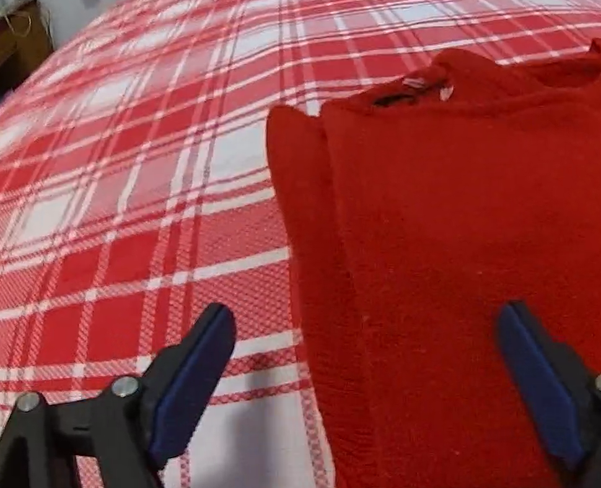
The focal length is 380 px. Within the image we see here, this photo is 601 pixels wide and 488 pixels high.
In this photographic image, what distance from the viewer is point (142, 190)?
222 millimetres

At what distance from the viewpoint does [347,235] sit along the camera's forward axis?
14.1cm

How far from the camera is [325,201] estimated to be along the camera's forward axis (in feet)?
0.515

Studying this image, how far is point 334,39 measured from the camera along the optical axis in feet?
0.961

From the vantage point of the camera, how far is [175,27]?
45.4 centimetres

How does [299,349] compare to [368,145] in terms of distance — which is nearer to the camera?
[299,349]

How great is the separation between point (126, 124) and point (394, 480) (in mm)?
308

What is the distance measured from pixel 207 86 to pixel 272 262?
198mm

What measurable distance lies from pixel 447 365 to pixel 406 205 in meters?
0.066

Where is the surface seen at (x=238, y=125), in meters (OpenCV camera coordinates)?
(-0.042, -0.077, 0.238)

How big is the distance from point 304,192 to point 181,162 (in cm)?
10.7

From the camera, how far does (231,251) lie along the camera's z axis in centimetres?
17.4

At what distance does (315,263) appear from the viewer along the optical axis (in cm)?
14.0

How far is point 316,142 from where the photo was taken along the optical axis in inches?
7.14

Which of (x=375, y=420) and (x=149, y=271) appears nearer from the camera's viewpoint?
(x=375, y=420)

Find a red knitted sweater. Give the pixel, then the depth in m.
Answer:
[591, 229], 0.115 m

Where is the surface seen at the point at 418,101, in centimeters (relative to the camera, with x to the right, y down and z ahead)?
(6.4, -7.9, 19.1)

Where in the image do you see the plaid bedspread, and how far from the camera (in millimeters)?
(126, 129), 279 millimeters

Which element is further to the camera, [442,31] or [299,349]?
[442,31]
